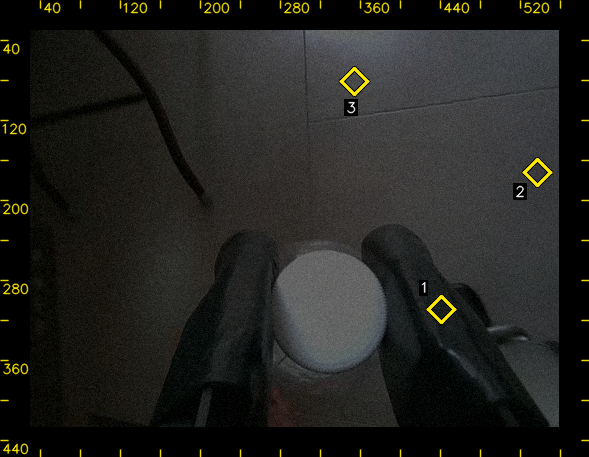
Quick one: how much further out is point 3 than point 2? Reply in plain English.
Taking point 2 as the reference, point 3 is farther away by 9.2 centimetres.
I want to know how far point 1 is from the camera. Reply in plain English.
The range from the camera to point 1 is 6.2 centimetres.
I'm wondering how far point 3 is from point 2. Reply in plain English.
The Euclidean distance from point 2 to point 3 measures 35.5 centimetres.
